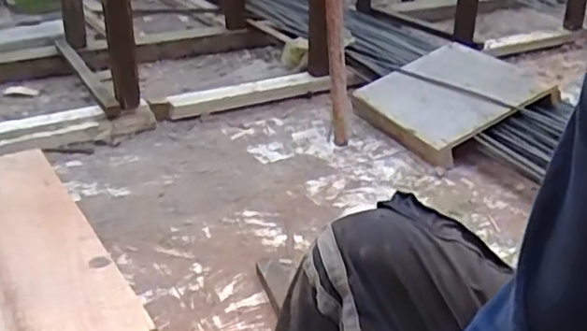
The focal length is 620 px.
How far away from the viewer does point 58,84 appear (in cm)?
221.1

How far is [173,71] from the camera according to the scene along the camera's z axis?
92.94 inches

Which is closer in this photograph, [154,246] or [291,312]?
[291,312]

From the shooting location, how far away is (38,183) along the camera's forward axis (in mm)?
1418

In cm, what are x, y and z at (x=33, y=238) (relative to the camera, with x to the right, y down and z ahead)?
(-49.0, 13.8, 116.9)

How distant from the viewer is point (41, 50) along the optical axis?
2.403 m

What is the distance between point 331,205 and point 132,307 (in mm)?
569

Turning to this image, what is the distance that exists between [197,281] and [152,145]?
0.662 metres

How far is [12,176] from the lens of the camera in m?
1.413

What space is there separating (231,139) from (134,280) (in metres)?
0.670

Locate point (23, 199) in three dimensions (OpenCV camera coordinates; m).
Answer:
(-0.582, 0.074, 1.339)

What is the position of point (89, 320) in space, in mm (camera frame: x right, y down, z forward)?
(-322, 244, 977)

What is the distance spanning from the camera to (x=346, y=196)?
1.468 metres

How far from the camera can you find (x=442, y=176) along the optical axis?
155.8 centimetres

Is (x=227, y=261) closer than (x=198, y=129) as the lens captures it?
Yes

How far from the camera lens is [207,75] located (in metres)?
2.364

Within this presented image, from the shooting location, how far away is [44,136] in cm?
170.2

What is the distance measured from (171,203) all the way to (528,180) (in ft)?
2.822

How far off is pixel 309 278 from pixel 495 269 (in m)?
0.156

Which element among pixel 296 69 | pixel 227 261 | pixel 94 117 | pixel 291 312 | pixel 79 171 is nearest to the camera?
pixel 291 312

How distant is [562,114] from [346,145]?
0.582m

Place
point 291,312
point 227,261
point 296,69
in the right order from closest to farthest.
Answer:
point 291,312, point 227,261, point 296,69

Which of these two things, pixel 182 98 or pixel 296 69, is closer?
pixel 182 98
